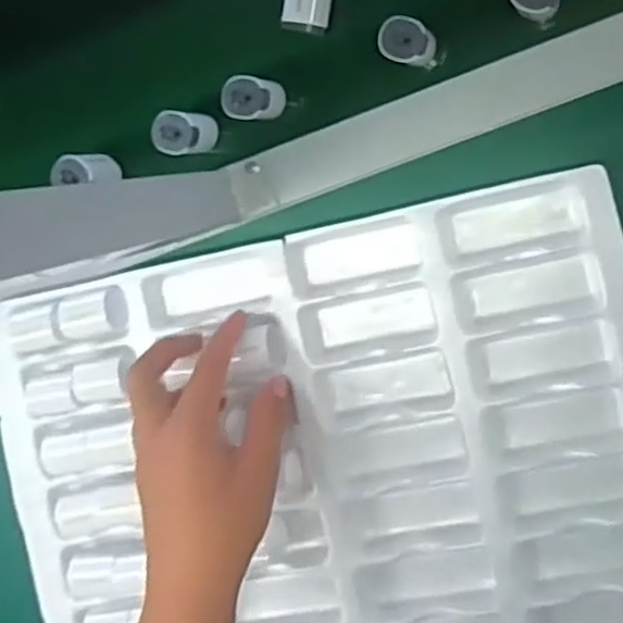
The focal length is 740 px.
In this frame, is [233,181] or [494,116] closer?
[494,116]

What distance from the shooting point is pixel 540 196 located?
466 millimetres

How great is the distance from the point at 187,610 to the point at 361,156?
27.9 cm

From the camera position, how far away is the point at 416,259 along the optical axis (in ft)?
1.611

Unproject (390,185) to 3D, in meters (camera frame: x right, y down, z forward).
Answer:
(0.054, -0.087, 0.505)

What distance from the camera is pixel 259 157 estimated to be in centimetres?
52.5

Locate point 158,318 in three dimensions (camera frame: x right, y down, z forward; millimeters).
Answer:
(-103, -1, 562)

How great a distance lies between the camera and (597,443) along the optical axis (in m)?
0.482

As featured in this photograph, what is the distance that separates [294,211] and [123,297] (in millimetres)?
135

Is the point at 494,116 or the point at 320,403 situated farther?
the point at 320,403

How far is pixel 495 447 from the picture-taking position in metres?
0.500

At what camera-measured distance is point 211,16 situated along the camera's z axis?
1.737 ft

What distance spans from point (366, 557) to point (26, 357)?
0.282 meters

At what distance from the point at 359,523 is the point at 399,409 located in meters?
0.087

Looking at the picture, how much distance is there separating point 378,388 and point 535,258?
5.80 inches

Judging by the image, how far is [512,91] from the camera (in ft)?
1.510

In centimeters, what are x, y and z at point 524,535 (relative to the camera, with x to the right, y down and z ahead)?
(14.1, 14.2, 50.5)

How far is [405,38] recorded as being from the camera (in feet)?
1.462

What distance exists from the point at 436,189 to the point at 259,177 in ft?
0.410

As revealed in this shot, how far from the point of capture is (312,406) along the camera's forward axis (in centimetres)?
53.8
